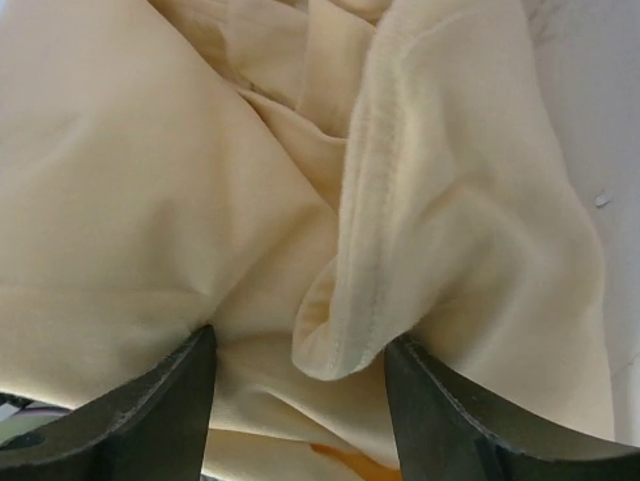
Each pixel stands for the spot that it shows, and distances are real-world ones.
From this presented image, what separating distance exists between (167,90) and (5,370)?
0.082 metres

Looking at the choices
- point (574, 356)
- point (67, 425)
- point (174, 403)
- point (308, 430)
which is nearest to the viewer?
point (67, 425)

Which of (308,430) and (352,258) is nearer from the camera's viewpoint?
(352,258)

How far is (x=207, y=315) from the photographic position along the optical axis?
0.133m

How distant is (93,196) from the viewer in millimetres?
122

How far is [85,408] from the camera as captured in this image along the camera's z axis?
8.8 cm

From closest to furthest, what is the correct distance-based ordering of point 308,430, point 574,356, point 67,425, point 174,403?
point 67,425 < point 174,403 < point 574,356 < point 308,430

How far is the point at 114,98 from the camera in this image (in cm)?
13.6

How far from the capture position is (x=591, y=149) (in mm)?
113

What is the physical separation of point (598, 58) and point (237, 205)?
8.8 centimetres

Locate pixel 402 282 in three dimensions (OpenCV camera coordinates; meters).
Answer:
(0.018, 0.009, 0.109)

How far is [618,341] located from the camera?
13.2cm

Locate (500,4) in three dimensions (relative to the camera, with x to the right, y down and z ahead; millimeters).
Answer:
(34, -45, 100)

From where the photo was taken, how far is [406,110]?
9.4 centimetres

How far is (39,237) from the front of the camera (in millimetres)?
116

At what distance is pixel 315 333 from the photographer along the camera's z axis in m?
0.127

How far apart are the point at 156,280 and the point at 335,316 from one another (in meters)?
0.048

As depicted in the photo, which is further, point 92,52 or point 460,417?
point 92,52

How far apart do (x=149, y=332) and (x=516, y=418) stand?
0.088 m

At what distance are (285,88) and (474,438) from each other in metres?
0.128

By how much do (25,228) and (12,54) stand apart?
0.070 m

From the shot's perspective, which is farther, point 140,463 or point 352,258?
point 352,258

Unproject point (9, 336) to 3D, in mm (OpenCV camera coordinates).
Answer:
(-70, 22, 112)
